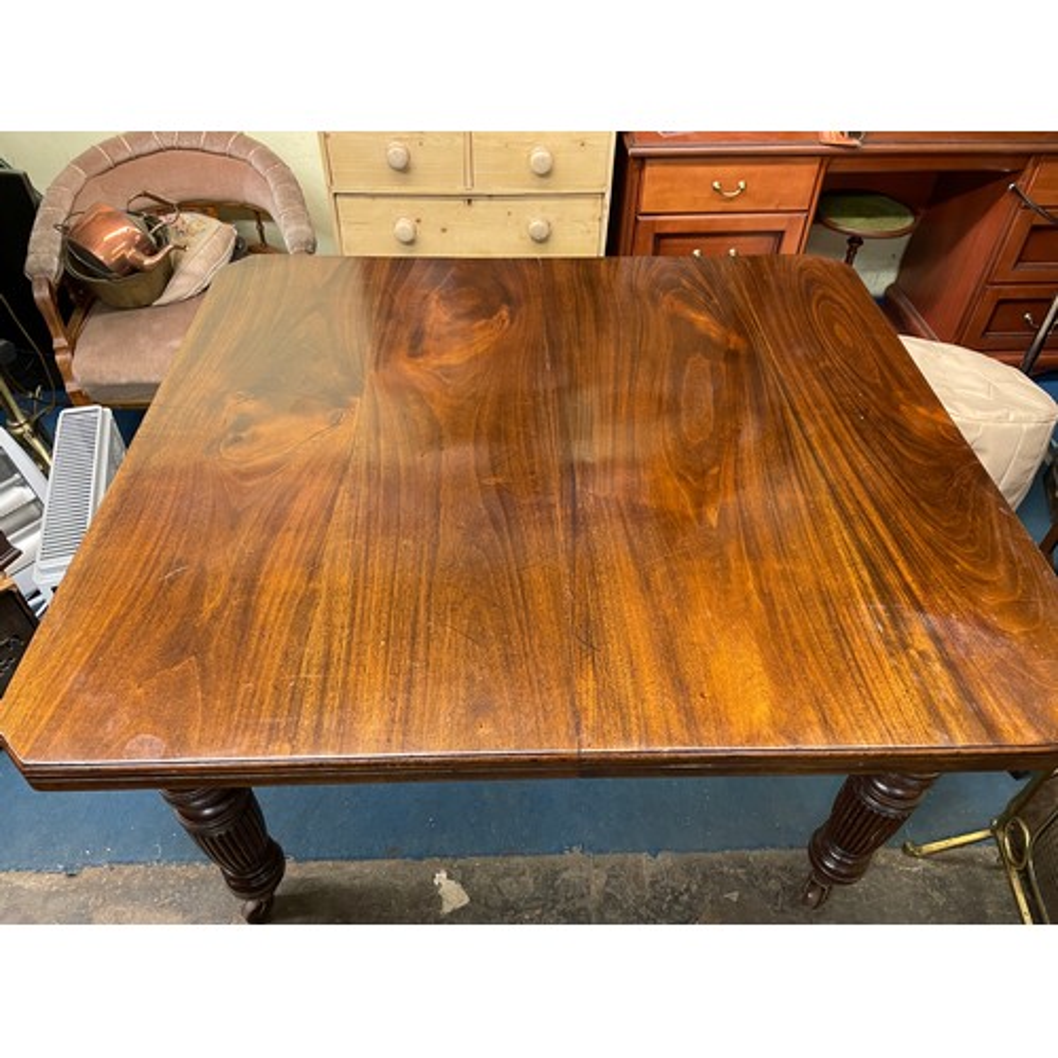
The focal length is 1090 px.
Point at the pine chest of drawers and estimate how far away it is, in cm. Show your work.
Location: (470, 193)
Edge pixels: (329, 189), (608, 193)
Size in pixels = sqrt((608 - 329)^2 + (193 - 189)^2) = 279 px
True size: about 82.8 cm
Distance from the camera = focal length * true size / size in pixels = 1090 * 82.8 / 279 = 323.5 cm
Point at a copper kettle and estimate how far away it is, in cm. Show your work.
Location: (117, 240)
Edge pixels: (75, 223), (161, 261)
Size in pixels = sqrt((161 - 75)^2 + (261 - 223)^2) = 94 px
True size: about 25.9 cm
Distance from the camera = focal length * true size / size in pixels = 1090 * 25.9 / 94 = 300.3 cm
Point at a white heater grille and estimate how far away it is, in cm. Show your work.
Location: (75, 485)
Edge pixels: (45, 587), (98, 407)
Size in pixels = sqrt((98 - 45)^2 + (587 - 407)^2) = 188 px
True size: about 45.8 cm
Distance from the camera = focal length * true size / size in pixels = 1090 * 45.8 / 188 = 265.5 cm
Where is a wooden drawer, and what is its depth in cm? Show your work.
Location: (470, 225)
Edge pixels: (339, 225), (599, 225)
Size in pixels = 599 - 339 = 260 px
True size: about 78.8 cm
Distance from the camera = focal length * true size / size in pixels = 1090 * 78.8 / 260 = 330.4 cm
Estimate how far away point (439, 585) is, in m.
1.832
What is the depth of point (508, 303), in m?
2.385
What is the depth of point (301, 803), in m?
2.513
